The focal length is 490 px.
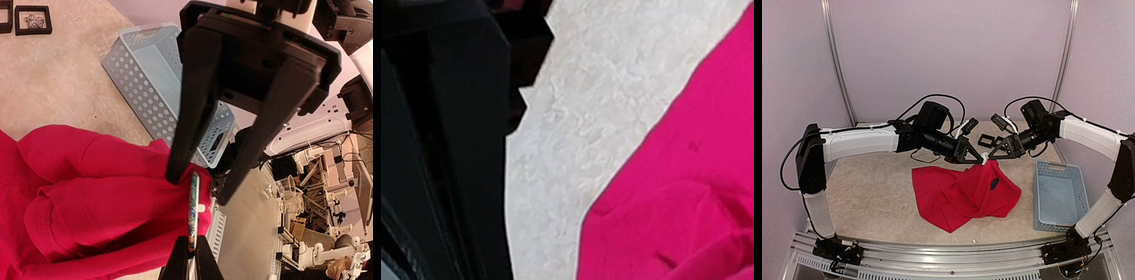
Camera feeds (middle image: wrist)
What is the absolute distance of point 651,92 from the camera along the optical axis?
0.425m

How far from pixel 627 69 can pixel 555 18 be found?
0.169 metres

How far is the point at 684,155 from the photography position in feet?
1.212

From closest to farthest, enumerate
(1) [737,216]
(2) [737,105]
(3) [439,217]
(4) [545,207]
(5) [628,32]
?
(3) [439,217] < (1) [737,216] < (2) [737,105] < (4) [545,207] < (5) [628,32]

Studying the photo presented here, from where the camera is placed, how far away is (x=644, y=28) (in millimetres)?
471

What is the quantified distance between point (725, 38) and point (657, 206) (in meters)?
0.154

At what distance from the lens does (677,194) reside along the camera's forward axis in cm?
33.3

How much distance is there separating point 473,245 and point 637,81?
0.359 m

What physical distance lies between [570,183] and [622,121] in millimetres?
72

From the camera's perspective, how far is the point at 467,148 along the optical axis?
0.106m

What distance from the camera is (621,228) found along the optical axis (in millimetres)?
365

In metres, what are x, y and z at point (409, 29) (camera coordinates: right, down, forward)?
(-0.036, -0.026, 0.108)

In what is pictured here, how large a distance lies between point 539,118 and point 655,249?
8.66 inches

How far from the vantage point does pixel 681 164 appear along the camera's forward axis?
366mm

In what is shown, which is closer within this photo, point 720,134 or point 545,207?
point 720,134

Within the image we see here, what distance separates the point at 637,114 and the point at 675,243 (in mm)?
134

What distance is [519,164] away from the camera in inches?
19.73

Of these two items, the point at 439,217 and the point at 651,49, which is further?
the point at 651,49

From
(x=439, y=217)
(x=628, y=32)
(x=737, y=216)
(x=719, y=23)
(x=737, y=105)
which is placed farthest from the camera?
(x=628, y=32)

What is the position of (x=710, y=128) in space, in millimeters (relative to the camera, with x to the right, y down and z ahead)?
(109, -10, 363)

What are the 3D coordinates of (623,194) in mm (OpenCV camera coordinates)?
(46, 43, 389)

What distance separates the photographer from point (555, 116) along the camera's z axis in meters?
0.499

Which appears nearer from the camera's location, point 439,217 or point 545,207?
point 439,217
